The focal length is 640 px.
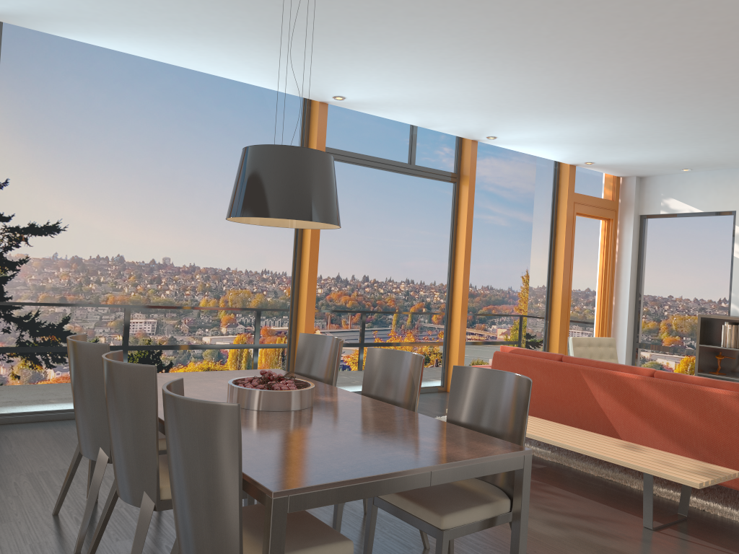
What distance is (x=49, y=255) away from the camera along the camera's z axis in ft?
17.5

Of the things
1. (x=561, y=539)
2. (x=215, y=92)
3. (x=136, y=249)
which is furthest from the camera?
(x=215, y=92)

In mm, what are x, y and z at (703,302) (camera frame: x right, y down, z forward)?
(4670, 437, 8955)

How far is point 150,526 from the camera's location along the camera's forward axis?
3.33 metres

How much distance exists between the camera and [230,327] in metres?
6.31

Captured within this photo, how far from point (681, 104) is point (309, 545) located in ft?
18.0

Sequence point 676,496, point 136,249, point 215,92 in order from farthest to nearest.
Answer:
point 215,92 → point 136,249 → point 676,496

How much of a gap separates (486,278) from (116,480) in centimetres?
636

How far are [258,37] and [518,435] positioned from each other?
362 cm

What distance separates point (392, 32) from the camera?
4.63m

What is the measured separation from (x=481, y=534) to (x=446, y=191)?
5.10 metres

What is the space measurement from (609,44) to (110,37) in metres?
3.83

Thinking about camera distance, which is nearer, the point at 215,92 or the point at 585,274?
the point at 215,92

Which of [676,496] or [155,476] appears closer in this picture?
[155,476]

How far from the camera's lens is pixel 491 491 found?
2743 millimetres

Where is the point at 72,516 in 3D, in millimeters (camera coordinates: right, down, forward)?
(-1574, 1298, 3393)

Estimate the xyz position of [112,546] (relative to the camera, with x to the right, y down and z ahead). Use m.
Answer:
(-1.23, 1.32, 3.06)

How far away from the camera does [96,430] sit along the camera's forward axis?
122 inches

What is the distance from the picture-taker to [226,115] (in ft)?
20.4

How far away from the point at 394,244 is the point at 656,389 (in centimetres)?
375

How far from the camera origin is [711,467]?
3818mm

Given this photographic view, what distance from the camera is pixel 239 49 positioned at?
17.1ft

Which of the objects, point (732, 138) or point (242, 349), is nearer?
point (242, 349)
